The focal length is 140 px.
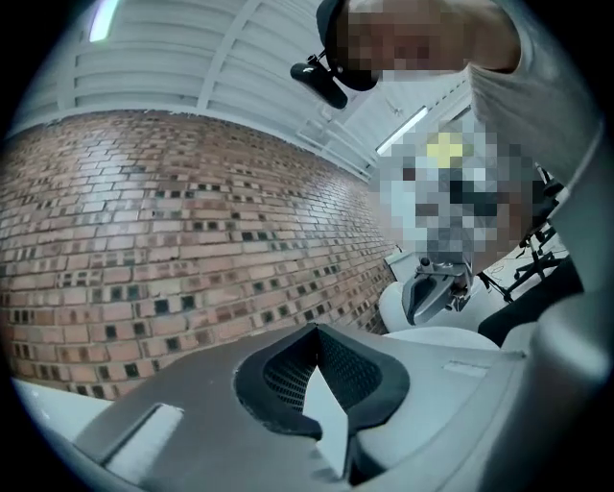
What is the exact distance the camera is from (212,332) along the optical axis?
0.373 m

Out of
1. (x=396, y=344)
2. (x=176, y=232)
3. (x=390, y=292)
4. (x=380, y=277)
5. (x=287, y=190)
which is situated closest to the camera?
(x=396, y=344)

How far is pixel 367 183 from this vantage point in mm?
2801

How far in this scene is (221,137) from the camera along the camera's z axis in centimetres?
83.9

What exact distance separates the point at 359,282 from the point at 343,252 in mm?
233

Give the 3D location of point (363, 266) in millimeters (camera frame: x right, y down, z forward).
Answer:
(413, 153, 1070)

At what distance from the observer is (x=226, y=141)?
0.853m

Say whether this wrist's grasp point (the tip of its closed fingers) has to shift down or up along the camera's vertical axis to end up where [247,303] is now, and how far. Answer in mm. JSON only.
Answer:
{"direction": "down", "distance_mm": 154}

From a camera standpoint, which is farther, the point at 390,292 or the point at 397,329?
the point at 390,292

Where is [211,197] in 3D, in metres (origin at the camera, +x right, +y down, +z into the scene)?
(-0.467, -0.236, 0.595)

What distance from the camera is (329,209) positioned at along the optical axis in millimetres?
1188

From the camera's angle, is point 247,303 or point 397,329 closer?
point 247,303

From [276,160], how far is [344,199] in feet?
2.651

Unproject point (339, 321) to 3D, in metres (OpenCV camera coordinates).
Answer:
(0.154, 0.387, 0.694)

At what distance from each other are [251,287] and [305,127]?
1.984m

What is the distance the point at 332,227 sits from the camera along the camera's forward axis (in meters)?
1.074

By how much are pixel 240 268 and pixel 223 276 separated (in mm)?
74

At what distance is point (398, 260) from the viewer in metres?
1.303

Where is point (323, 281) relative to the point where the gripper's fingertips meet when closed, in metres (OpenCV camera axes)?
(0.069, 0.131, 0.655)

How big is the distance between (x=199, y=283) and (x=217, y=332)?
175mm

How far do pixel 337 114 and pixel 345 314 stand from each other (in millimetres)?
2369

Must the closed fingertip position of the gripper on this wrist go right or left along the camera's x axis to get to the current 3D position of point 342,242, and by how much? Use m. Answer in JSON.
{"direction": "right", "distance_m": 0.232}

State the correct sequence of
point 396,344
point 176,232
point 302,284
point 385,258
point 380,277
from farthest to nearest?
point 385,258 > point 380,277 > point 302,284 > point 176,232 > point 396,344

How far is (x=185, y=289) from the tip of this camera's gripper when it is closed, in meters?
0.504

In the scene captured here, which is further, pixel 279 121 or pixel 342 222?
pixel 279 121

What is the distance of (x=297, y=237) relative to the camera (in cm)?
80.7

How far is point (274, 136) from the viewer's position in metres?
1.347
